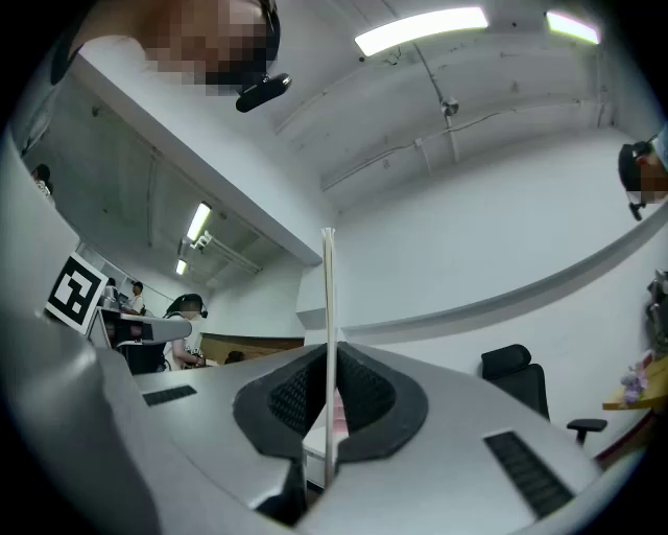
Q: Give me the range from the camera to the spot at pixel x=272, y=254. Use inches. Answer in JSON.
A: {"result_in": 126.4}
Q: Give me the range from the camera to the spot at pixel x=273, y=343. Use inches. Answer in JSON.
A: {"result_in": 80.0}
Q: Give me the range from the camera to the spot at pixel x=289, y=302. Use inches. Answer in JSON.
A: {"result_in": 79.9}
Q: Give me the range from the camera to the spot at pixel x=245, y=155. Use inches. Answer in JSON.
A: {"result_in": 42.6}
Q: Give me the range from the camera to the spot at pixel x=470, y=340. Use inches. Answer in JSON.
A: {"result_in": 32.4}
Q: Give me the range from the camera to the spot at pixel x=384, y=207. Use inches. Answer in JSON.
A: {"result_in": 70.1}
